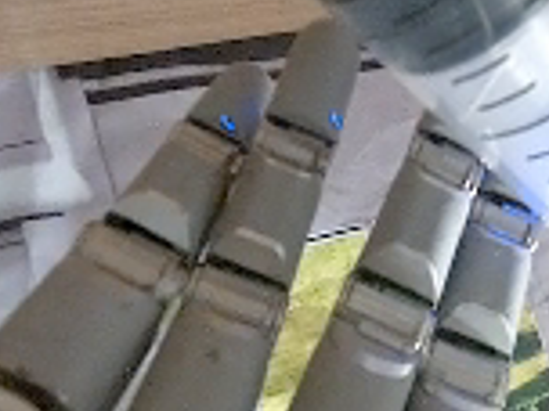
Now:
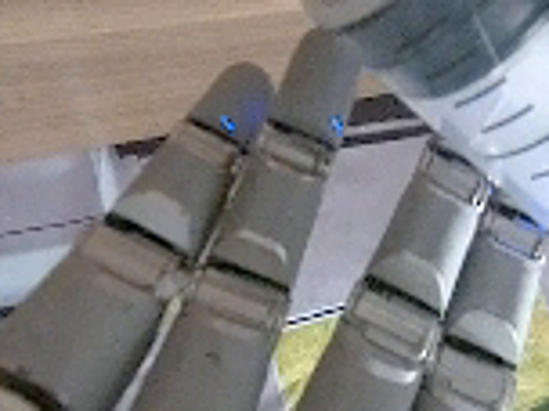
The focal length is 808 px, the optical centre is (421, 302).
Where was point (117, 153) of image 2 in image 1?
[58, 75]
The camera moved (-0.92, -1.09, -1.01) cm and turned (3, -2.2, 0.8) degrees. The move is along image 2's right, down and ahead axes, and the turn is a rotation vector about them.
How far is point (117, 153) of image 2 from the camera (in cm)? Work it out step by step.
Same point in image 1: (58, 75)
Lens distortion: small, but non-square pixels can throw off triangulation
Depth by eye ≈ 51.9 cm
